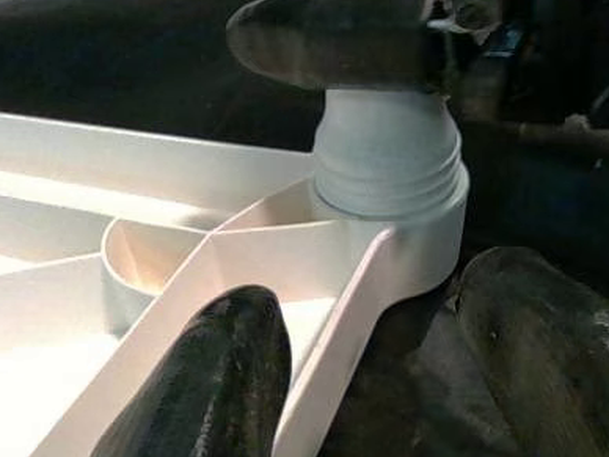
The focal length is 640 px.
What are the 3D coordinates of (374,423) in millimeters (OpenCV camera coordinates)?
(20, 56, 184)

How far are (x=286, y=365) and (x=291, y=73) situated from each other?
117 mm

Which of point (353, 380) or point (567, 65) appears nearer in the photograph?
point (567, 65)

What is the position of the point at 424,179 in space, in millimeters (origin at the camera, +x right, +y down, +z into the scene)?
(38, -15, 201)

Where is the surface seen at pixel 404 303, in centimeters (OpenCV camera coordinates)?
(3.4, 2.6, 22.0)

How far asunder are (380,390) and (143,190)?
128 mm

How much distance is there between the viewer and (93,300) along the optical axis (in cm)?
20.5

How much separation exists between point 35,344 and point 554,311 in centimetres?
17.9

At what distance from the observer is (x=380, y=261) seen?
0.650ft

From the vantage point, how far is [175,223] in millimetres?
241

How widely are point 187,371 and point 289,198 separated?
0.149 metres

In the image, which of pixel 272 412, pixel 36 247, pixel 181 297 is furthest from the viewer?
pixel 36 247

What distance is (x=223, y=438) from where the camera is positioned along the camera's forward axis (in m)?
0.065

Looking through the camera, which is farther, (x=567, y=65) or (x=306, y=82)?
(x=306, y=82)

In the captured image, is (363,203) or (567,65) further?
(363,203)

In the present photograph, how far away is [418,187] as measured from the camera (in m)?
0.201

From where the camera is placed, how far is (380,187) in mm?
200

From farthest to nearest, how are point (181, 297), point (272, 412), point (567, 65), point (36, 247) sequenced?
point (36, 247), point (181, 297), point (567, 65), point (272, 412)

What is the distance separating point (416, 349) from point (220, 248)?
0.230 feet

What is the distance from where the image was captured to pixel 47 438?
13.7cm

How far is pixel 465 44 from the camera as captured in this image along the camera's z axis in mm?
153

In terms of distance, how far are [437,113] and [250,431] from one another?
0.473 ft

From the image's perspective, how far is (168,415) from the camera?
0.065 metres
